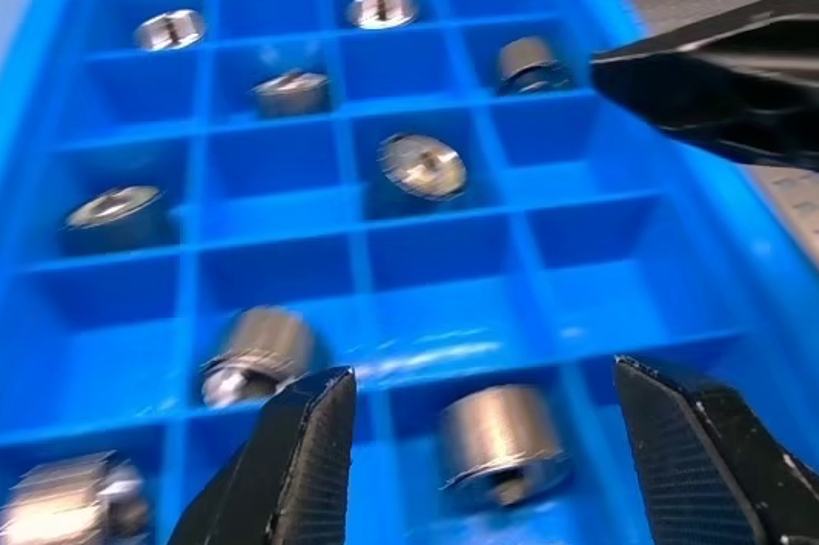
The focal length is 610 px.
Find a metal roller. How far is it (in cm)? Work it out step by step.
Position in the image: (503, 450)
Edges: (473, 395), (519, 502)
Span in the image = sqrt((519 - 473)^2 + (502 - 395)^2) = 116 px
Actual span ≈ 3.1 cm
Distance from the camera = focal length * actual span / span in the image = 610 * 3.1 / 116 = 16.3 cm
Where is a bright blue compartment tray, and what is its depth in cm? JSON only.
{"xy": [601, 240], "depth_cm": 20.6}
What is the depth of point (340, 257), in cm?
19.6
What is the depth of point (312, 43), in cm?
24.9
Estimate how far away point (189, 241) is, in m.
0.19
